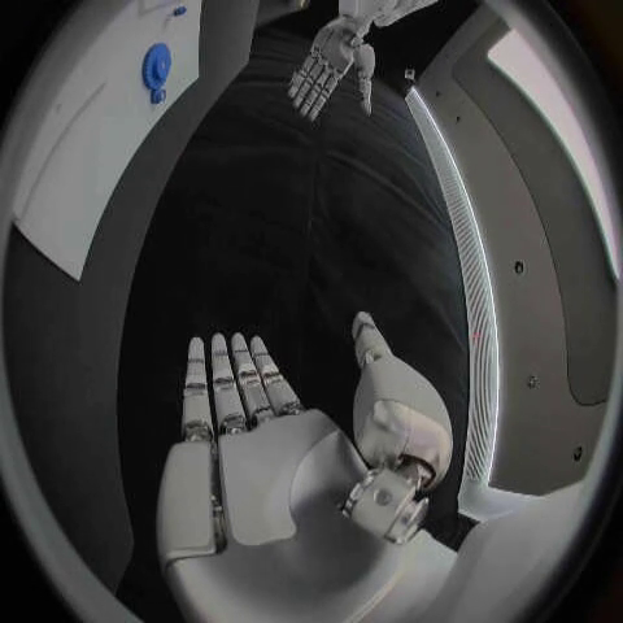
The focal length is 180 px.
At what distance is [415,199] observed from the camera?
3.081ft

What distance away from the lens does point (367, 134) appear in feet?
3.114

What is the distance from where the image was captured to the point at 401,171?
963 millimetres

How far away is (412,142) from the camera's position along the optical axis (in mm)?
1183

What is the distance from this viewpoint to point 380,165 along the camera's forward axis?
897 millimetres

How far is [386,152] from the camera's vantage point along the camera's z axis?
96.0cm

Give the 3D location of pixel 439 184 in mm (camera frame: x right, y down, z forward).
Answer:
(1207, -914, 1155)

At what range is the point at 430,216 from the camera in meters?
0.953

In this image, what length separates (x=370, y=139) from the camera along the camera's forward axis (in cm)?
94.0

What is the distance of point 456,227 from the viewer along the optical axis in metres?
1.033

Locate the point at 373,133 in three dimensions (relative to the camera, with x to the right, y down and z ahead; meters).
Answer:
(0.492, -1.051, 0.978)

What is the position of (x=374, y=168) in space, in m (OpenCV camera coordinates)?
(0.408, -0.686, 0.870)
